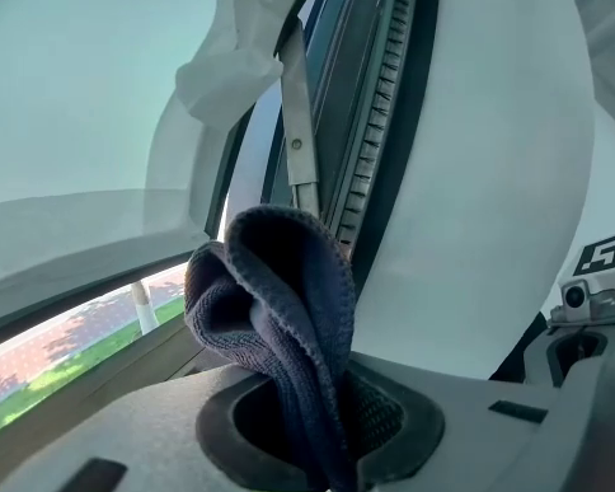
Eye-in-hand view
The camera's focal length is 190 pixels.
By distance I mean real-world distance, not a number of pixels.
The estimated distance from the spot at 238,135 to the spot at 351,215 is 14.3 cm.
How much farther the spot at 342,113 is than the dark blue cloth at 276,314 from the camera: 9.3 cm.
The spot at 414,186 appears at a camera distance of 18.6 cm.
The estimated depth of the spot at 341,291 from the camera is 7.4 cm.
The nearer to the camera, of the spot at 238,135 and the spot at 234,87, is the spot at 234,87.
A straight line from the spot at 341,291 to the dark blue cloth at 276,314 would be 2.7 cm long.
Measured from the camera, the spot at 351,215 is 16.4 cm away.
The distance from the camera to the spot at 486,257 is 16.9 cm.
